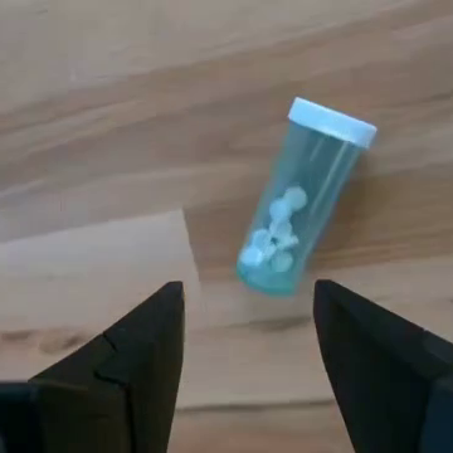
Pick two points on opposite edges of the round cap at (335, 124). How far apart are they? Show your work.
True size ≈ 2.5 cm
Edges: (292, 108), (372, 138)
Size in the image = √((372 − 292)² + (138 − 108)²) = 85 px
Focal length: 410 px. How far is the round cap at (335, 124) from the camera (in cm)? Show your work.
Depth = focal length × true size ÷ size in the image = 410 × 2.5 ÷ 85 = 12.1 cm
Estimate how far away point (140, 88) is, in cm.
15.4
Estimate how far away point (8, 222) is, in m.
0.181
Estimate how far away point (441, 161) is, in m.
0.138
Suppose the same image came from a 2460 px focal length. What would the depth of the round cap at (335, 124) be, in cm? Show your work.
Depth = focal length × true size ÷ size in the image = 2460 × 2.5 ÷ 85 = 72.4 cm
